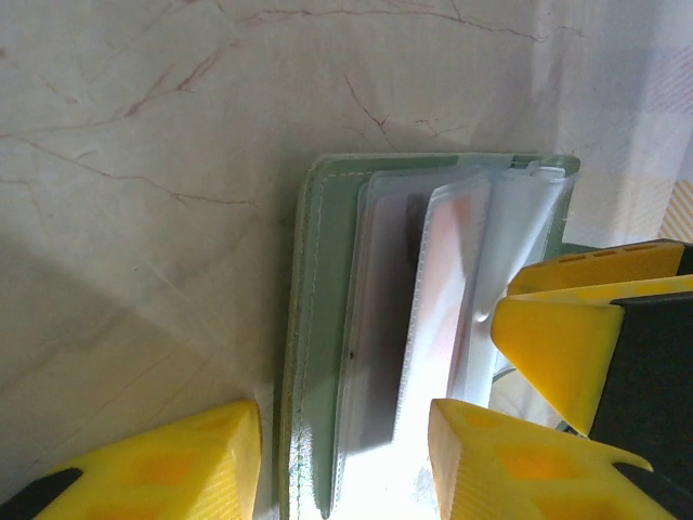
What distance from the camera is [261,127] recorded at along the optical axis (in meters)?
0.08

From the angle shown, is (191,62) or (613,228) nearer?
(191,62)

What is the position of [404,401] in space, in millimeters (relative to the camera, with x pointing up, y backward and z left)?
(-42, -127, -19)

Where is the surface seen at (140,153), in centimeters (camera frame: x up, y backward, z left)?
(1.6, -6.2, 2.9)

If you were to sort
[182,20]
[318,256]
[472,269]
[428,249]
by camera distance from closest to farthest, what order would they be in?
[182,20], [318,256], [428,249], [472,269]

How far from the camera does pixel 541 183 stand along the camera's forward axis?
0.545ft

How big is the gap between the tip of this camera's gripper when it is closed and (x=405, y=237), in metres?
0.05

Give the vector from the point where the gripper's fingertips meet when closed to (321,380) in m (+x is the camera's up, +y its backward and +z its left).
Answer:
(0.008, -0.004, 0.005)

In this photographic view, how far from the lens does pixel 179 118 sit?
0.07 m

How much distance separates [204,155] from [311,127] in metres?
0.02

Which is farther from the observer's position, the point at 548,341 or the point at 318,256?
the point at 548,341

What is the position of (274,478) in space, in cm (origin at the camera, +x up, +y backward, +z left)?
(-5.4, -10.4, 1.6)

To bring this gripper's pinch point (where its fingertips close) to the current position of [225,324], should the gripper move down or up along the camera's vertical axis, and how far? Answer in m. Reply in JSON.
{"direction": "up", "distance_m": 0.023}

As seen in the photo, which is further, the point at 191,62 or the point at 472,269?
the point at 472,269

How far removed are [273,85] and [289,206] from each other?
0.02m

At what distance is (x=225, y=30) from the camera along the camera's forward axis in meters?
0.07

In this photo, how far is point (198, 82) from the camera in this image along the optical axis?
2.59 inches

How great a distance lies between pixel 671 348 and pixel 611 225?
26.0 centimetres

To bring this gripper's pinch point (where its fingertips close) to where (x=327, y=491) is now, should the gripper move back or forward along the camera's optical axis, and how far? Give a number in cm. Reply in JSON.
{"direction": "forward", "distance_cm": 1.9}

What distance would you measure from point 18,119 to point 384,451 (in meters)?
0.12

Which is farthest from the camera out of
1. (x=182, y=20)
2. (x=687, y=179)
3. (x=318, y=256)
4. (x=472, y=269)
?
(x=687, y=179)

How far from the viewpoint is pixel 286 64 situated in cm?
7.6

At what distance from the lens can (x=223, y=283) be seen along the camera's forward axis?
0.08m

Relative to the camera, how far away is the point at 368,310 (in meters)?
0.10

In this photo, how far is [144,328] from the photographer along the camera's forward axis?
70 millimetres

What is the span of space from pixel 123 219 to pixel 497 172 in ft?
0.39
